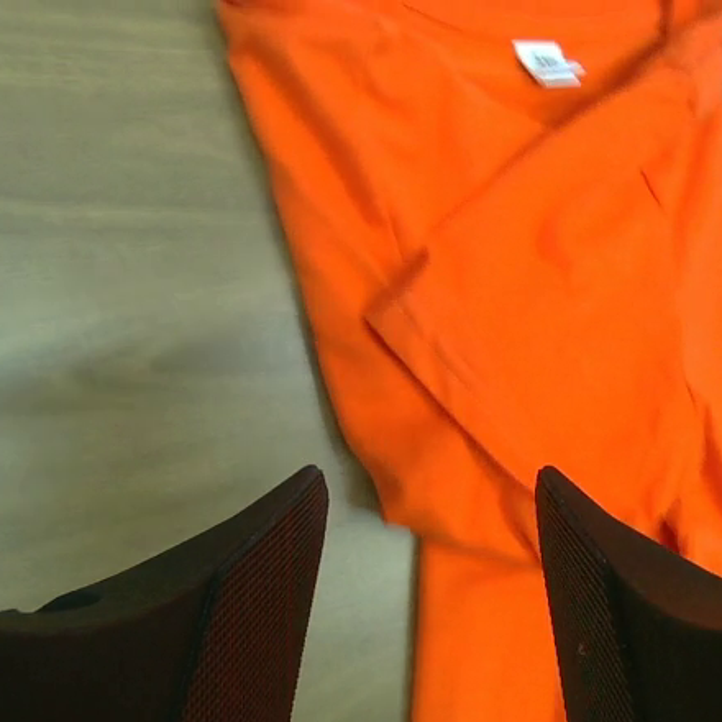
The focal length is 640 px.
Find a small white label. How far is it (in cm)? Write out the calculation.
Pixel: (542, 58)
Endpoints: (526, 41), (570, 85)
Apparent span = sqrt((570 - 526)^2 + (85 - 41)^2) = 62 px
True span: about 2.7 cm
Distance = focal length * true span / apparent span = 640 * 2.7 / 62 = 27.9 cm
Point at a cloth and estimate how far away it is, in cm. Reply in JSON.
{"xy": [512, 246], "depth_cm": 27.3}
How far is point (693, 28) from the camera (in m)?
0.32
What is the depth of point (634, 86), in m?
0.30
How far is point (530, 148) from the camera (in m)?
0.28
